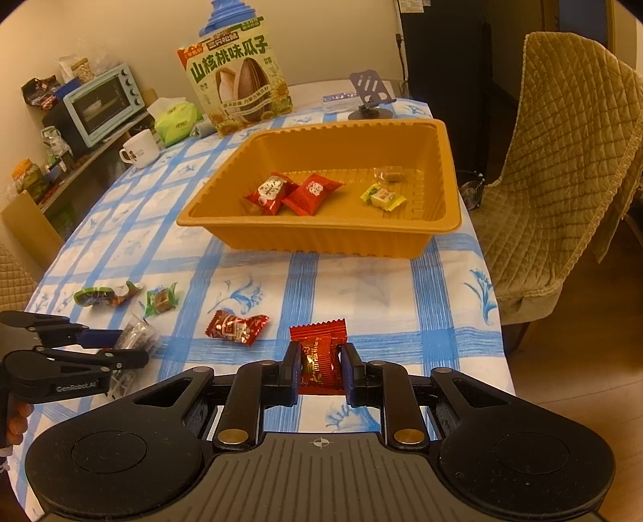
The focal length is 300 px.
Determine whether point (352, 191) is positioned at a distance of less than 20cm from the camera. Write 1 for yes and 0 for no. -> 0
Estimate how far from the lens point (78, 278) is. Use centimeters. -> 40.3cm
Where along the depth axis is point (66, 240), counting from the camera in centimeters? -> 105.1cm
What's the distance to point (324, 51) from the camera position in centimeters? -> 100.1cm
